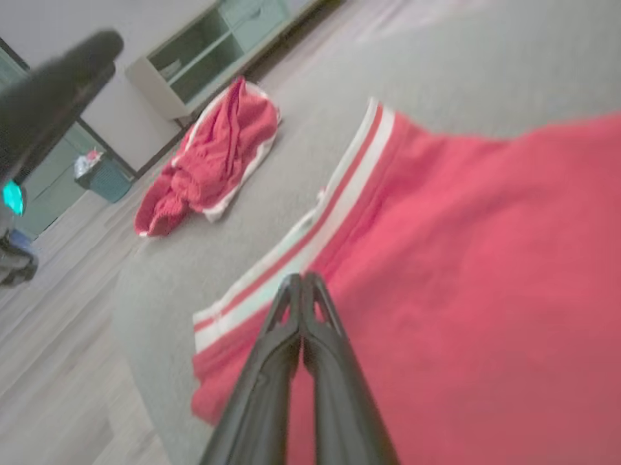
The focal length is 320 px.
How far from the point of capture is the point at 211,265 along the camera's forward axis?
0.247 metres

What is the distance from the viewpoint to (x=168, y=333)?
0.233 metres

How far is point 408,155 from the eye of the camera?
0.151 meters

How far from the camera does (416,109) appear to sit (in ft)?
0.753

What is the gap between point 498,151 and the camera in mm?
136

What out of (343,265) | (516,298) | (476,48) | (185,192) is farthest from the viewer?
(185,192)

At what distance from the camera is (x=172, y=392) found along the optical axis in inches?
7.77

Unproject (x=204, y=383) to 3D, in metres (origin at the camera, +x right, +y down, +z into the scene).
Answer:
(-0.046, 0.065, 0.131)

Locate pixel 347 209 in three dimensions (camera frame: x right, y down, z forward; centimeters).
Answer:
(1.6, -1.0, 14.0)

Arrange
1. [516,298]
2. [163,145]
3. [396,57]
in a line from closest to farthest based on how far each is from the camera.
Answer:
[516,298] < [396,57] < [163,145]

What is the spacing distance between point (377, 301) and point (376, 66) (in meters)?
0.295

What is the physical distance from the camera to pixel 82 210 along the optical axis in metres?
2.698

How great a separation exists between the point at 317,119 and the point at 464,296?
0.252 metres

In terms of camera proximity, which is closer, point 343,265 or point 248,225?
point 343,265

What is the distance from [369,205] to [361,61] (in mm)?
288

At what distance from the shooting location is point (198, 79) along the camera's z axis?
1.974 m

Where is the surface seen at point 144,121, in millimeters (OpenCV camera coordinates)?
(-1056, -705, 2034)

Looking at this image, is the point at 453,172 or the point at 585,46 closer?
the point at 453,172

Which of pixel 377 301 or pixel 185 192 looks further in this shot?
pixel 185 192

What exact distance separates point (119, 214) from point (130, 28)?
3.661 feet

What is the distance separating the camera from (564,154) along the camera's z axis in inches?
4.25

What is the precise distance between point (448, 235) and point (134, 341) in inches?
10.35

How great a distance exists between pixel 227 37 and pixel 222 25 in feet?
0.206
